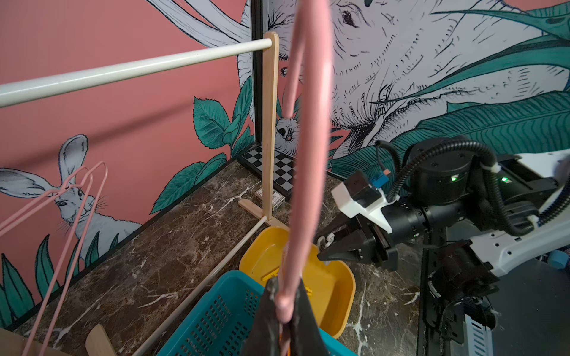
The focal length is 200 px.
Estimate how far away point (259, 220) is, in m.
0.596
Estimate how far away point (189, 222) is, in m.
0.606
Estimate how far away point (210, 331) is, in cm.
38.1
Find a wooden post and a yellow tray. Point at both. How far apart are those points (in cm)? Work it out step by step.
Wooden post: pixel (272, 52), depth ≈ 34.1 cm
Yellow tray: pixel (329, 281), depth ≈ 49.5 cm
Difference in the image plane ≈ 46.5 cm
Depth difference = 49.5 − 34.1 = 15.4 cm
Total distance = √(difference in the image plane² + depth difference²) = √(46.5² + 15.4²) = 49.0 cm
